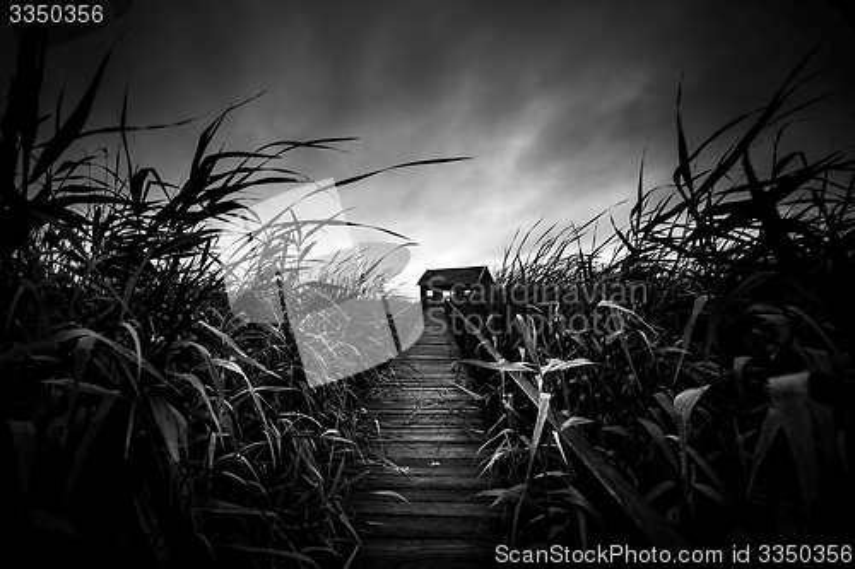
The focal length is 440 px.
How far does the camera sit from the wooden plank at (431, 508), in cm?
It's 294.8 cm away.
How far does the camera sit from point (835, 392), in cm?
It's 129.6 cm away.
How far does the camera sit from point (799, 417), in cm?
It's 122.3 cm away.
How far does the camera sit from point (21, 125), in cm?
It's 159.6 cm away.
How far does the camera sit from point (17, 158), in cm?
It's 162.6 cm away.
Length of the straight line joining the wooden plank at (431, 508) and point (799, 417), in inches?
Just about 90.6 in.
